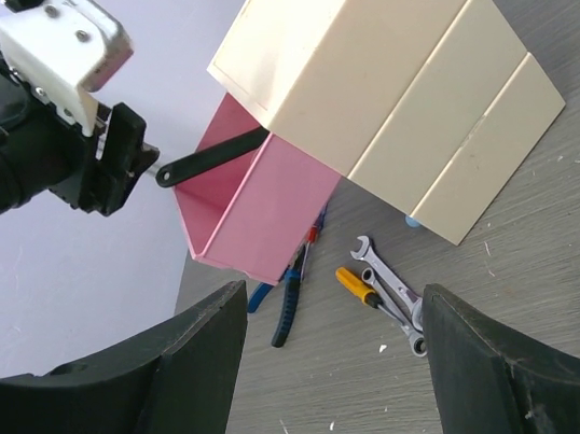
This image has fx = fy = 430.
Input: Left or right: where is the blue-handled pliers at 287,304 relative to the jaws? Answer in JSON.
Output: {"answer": "left"}
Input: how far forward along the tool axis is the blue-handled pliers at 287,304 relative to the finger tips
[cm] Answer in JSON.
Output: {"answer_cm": 22.9}
